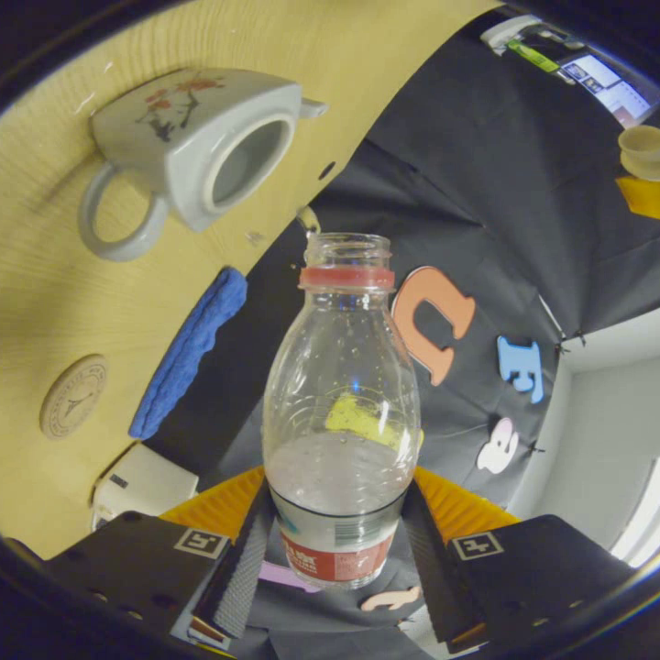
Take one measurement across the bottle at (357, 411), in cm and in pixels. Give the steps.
True span: about 5.6 cm
Edge pixels: (263, 411), (418, 411)
Span in pixels = 418 - 263 = 155 px
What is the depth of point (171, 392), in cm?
52.7
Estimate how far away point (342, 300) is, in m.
0.098
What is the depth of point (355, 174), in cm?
74.7
